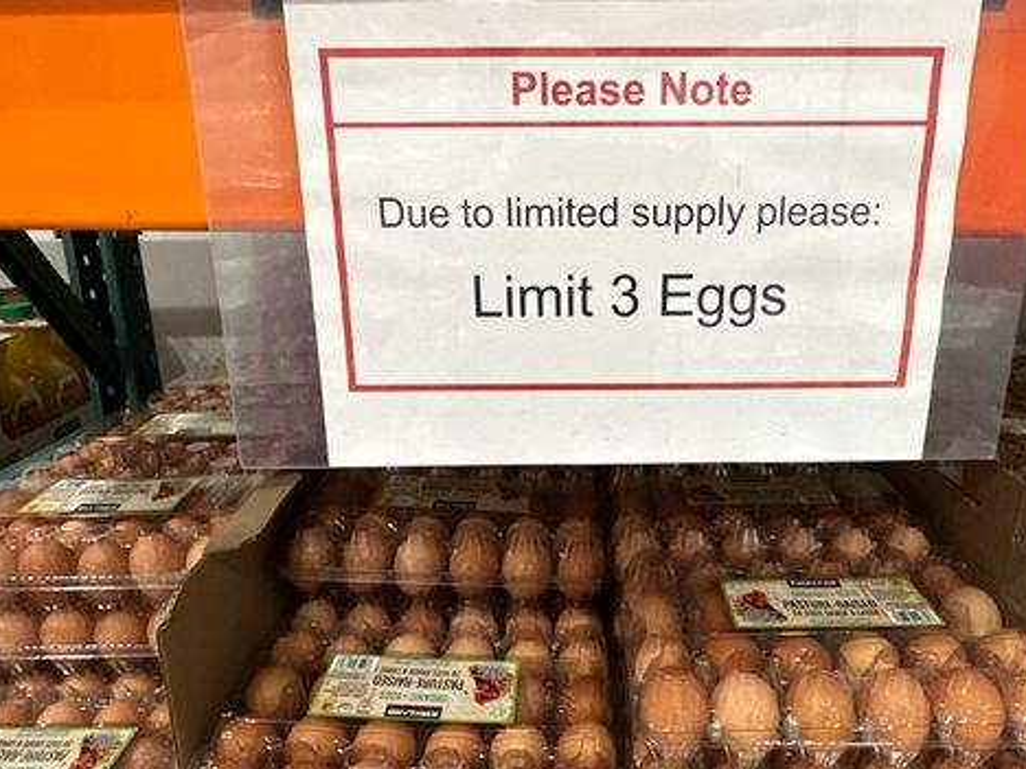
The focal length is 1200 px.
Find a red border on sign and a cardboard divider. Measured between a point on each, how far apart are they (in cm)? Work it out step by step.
Red border on sign: pixel (529, 125), depth ≈ 45.5 cm
Cardboard divider: pixel (226, 614), depth ≈ 69.1 cm
Offset across the image ≈ 28.7 cm
Depth offset = 69.1 − 45.5 = 23.6 cm
Distance = √(offset across the image² + depth offset²) = √(28.7² + 23.6²) = 37.2 cm
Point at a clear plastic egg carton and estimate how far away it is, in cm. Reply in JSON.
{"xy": [853, 706], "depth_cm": 65.4}
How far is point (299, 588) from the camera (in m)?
0.80
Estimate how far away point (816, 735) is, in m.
0.64
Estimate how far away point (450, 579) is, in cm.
78.8
